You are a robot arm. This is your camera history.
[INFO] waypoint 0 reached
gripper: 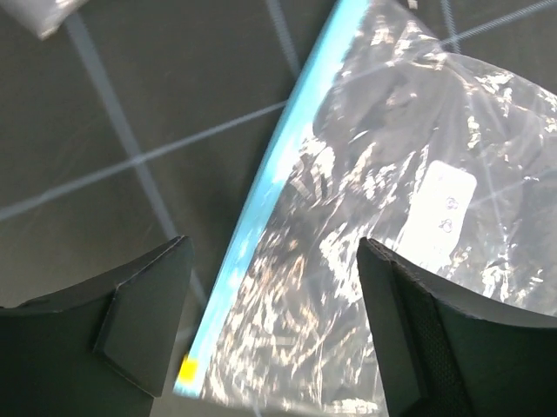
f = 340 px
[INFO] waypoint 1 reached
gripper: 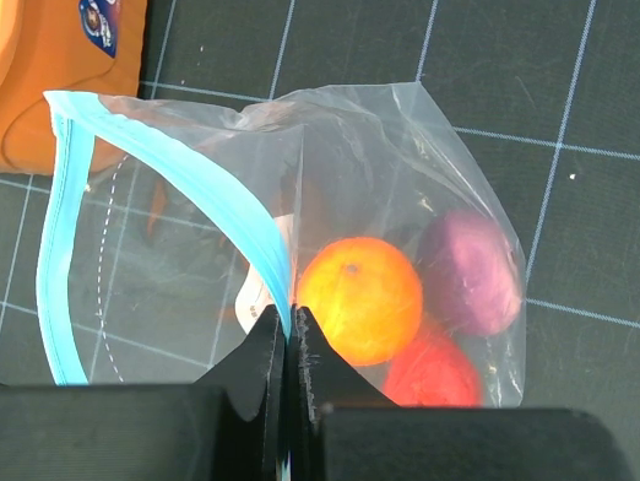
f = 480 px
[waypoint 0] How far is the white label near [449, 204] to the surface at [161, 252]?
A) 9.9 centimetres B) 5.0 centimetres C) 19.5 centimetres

C

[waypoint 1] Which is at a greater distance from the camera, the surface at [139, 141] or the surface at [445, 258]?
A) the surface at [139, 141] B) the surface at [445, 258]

B

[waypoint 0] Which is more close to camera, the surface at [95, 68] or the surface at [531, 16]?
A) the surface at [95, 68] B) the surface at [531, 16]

A

